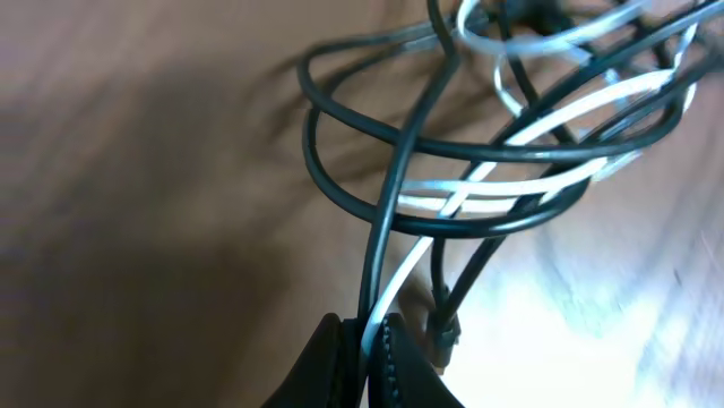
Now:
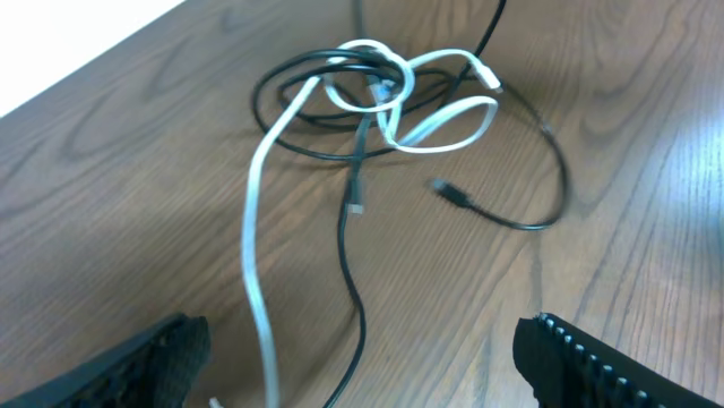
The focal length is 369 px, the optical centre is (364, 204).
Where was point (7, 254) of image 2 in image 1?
out of view
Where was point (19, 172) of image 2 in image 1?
out of view
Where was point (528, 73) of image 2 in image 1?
out of view
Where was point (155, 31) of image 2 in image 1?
out of view
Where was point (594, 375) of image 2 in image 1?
on the gripper
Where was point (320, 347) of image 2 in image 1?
[275, 191]
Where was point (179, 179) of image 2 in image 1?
out of view
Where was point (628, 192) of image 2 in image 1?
out of view
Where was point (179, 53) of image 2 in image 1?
out of view
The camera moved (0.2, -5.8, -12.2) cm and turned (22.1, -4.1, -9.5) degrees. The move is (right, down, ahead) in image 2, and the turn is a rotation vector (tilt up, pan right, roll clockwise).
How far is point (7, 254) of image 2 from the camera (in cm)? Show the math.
In image 1: out of view, so can't triangulate
Depth ≈ 31.3 cm
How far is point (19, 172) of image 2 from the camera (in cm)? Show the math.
In image 1: out of view, so can't triangulate
Depth ≈ 35.6 cm
